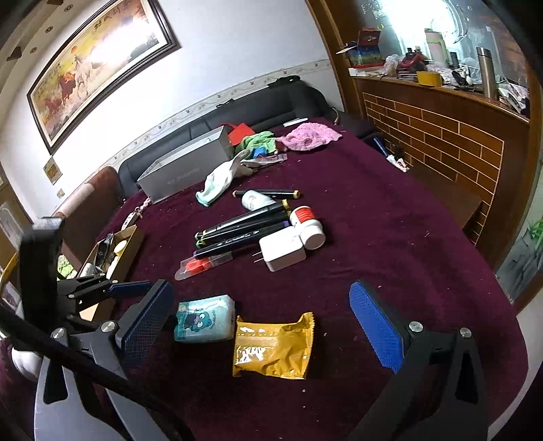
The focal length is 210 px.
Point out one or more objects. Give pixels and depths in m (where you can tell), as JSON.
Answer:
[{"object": "maroon tablecloth", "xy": [390, 221], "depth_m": 0.240}, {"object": "framed horse painting", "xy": [92, 64]}, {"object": "grey box", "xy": [187, 170], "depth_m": 0.539}, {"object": "yellow snack packet", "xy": [272, 349], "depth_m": 0.158}, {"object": "white charger plug", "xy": [282, 253], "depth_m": 0.246}, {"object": "red-labelled white bottle", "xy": [307, 226], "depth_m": 0.251}]

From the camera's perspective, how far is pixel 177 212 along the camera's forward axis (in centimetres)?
48.9

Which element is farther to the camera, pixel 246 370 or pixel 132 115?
pixel 132 115

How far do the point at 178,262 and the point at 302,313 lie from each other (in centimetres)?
23.3

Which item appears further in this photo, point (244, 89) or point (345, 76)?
point (244, 89)

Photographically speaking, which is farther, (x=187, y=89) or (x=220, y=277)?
(x=187, y=89)

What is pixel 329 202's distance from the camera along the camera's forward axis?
12.51 inches

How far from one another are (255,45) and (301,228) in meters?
1.73

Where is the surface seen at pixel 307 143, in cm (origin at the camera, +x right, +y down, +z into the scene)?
(11.0, -18.8, 46.1)

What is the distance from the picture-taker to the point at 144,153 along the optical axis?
1484 millimetres

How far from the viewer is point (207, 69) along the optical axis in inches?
51.78

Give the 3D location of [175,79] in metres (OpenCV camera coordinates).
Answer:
(-0.700, -1.179, 1.322)

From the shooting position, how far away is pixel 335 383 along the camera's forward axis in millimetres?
133

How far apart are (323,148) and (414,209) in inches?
11.42

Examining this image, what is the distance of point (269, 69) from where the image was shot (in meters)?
1.36

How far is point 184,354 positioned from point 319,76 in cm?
192.3

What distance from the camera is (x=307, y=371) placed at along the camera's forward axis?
5.97 inches

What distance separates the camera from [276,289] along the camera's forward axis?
0.24 metres
